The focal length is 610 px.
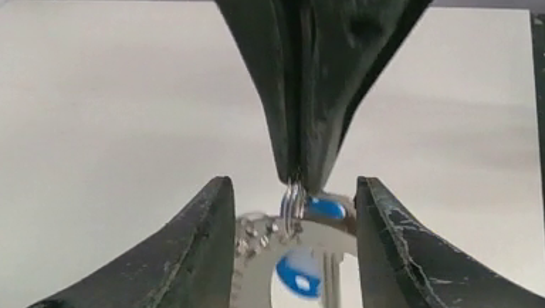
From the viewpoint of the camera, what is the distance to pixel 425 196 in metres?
0.449

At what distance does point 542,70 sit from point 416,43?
0.129m

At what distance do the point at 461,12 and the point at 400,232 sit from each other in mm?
634

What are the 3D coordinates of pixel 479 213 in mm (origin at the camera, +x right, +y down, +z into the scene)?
(146, 42, 428)

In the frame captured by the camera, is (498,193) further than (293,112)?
Yes

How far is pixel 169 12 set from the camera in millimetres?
768

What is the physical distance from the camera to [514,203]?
0.432 metres

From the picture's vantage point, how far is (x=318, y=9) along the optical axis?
0.131 m

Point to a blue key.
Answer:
(304,273)

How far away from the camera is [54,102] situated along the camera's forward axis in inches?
24.56

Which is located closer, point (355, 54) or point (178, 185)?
point (355, 54)

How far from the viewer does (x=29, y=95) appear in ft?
2.101

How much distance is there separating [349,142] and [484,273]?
0.424 meters

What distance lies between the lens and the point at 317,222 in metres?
0.198

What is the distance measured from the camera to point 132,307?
0.075m

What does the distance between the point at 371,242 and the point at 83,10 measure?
770 mm

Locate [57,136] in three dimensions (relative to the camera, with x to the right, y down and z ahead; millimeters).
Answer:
(-197, -16, 572)
